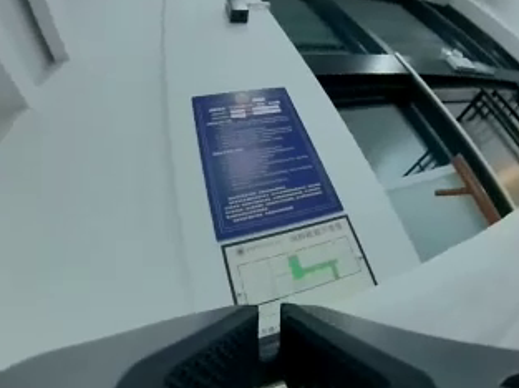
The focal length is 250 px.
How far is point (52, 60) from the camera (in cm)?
80.4
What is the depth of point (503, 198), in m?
1.042
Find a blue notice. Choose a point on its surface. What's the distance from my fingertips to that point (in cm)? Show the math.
Where the fingertips would meet: pixel (289, 298), depth ≈ 11.0 cm
Blue notice: pixel (266, 176), depth ≈ 60.9 cm
Ahead = object depth − fingertip depth = 60.9 − 11.0 = 49.9 cm
Right of the fingertips ≈ -2.3 cm
Down from the fingertips ≈ -7.0 cm
Distance = √(ahead² + right² + down²) = √(49.9² + (-2.3)² + (-7.0)²) = 50.4 cm
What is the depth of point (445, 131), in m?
1.324
